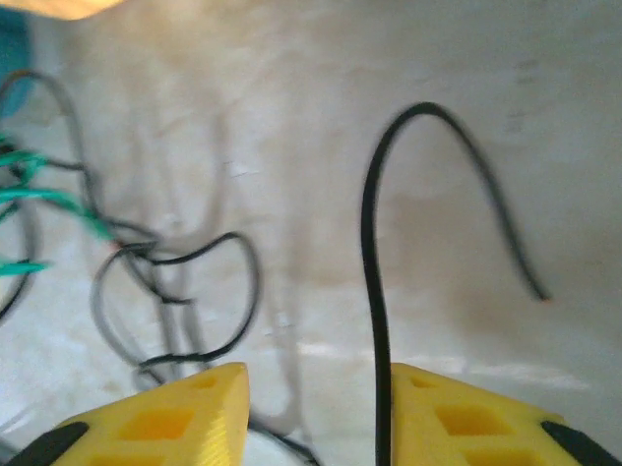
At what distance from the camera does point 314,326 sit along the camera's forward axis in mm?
168

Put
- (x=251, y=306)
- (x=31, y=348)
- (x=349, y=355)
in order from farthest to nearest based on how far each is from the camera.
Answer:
(x=31, y=348) > (x=251, y=306) > (x=349, y=355)

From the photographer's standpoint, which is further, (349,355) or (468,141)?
(349,355)

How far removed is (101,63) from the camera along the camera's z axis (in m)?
0.22

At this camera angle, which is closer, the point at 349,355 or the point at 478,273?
the point at 478,273

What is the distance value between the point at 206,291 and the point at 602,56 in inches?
7.17

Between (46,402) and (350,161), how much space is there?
0.32 meters

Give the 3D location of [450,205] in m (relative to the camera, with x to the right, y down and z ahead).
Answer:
(0.048, -0.009, 0.133)

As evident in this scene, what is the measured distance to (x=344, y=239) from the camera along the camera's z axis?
15.5cm

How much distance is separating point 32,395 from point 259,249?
11.09 inches

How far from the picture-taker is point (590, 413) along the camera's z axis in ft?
0.39

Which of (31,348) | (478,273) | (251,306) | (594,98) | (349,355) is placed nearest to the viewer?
(594,98)

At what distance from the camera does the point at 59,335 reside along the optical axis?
28.3 centimetres

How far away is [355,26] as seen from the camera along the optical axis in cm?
14.1

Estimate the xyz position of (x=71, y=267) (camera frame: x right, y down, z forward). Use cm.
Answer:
(-16.3, 2.4, 26.2)

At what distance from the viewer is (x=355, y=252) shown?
0.504 ft

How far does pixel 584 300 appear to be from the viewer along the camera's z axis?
117 millimetres

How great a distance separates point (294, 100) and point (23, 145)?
228 millimetres

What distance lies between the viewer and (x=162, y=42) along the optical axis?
19.1 cm

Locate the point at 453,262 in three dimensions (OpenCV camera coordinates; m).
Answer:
(0.050, 0.010, 0.135)

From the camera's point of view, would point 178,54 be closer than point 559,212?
No

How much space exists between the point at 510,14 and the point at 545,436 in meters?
0.12
